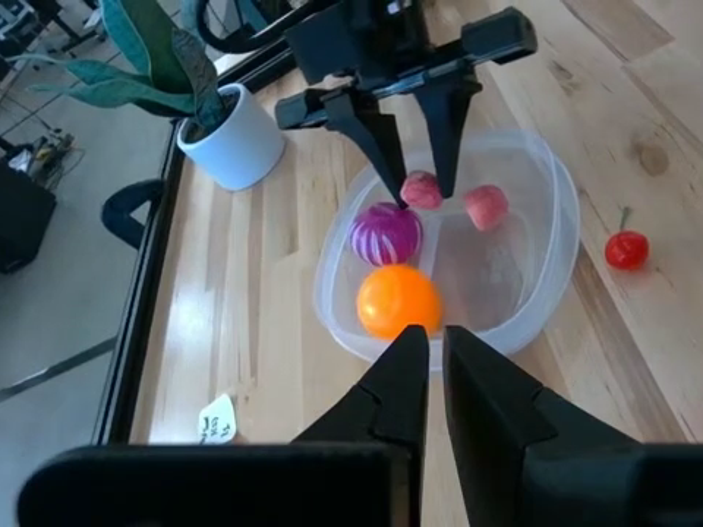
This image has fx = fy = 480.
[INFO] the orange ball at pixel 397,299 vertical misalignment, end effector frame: down: 0.06 metres
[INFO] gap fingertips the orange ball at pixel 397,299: 0.18 metres
